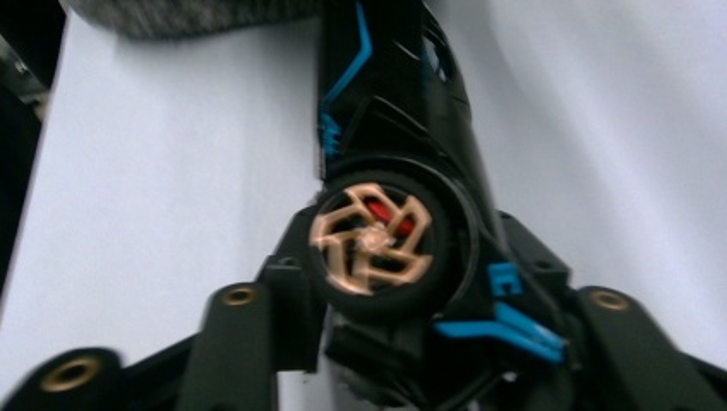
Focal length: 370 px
Give the depth of the cloth at (x=187, y=16) relative to the camera. Answer in a sentence.
Answer:
Along the camera's viewing axis, the cloth at (x=187, y=16) is 0.164 m out.
Depth estimate for point (x=448, y=24), please. Answer in a sentence.
Answer:
By my estimate, point (x=448, y=24) is 0.162 m from the camera.
Checking: how far is point (x=143, y=113) from my camera right now? Answer in a sentence.
Answer:
The distance between the lens and point (x=143, y=113) is 0.151 m.
i need the depth for point (x=227, y=38)
Answer in a sentence.
Answer:
The distance from the camera to point (x=227, y=38) is 0.167 m.
